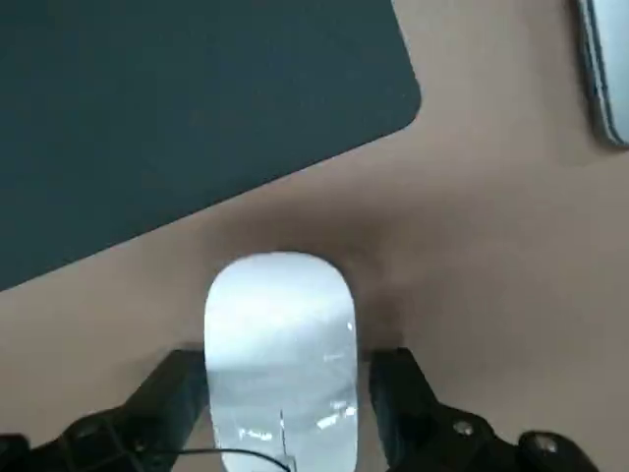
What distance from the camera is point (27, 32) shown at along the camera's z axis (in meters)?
0.14

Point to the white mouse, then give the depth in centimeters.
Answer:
(280, 344), 13.6 centimeters

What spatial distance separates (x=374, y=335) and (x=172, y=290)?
0.288 feet

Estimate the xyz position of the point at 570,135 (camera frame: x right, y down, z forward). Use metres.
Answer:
(0.091, -0.038, 0.136)

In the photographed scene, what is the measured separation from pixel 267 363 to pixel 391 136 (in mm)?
95

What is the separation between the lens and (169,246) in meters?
0.16

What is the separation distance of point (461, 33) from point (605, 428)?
0.17 metres

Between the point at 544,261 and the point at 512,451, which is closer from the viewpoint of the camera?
the point at 512,451

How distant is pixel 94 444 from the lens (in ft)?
0.29

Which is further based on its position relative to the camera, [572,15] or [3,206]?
[3,206]

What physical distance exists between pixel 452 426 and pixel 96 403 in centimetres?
16.4

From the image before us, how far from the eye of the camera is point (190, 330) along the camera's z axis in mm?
165

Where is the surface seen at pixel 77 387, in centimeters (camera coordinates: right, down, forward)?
(-11.2, 6.9, 17.6)

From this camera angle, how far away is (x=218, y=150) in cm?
14.6

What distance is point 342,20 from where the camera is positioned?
132 mm

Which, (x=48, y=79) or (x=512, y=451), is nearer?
(x=512, y=451)

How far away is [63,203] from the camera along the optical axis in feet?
0.51

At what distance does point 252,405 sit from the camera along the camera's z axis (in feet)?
0.46
